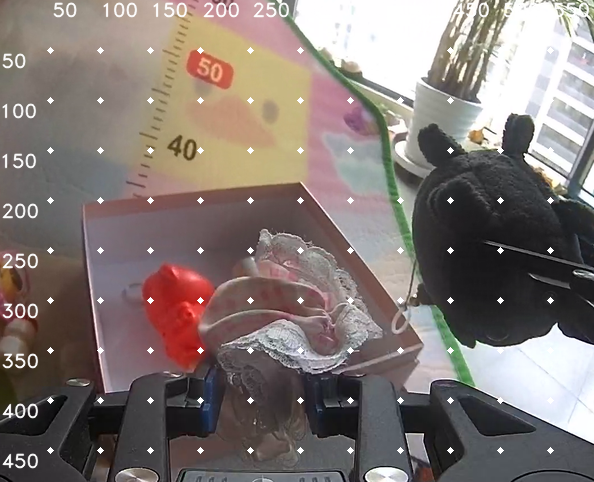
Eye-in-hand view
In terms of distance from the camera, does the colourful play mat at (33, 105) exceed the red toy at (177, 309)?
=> yes
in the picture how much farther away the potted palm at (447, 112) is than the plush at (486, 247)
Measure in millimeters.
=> 1468
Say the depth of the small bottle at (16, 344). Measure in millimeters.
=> 241
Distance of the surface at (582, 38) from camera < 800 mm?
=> no
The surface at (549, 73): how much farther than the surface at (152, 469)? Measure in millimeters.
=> 1564
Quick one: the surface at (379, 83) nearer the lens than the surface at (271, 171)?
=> no
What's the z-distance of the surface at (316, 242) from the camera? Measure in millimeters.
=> 357
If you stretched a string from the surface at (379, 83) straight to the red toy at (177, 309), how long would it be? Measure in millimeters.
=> 2295
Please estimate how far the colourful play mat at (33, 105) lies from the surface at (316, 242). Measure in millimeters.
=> 287
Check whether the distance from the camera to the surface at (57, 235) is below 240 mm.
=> no
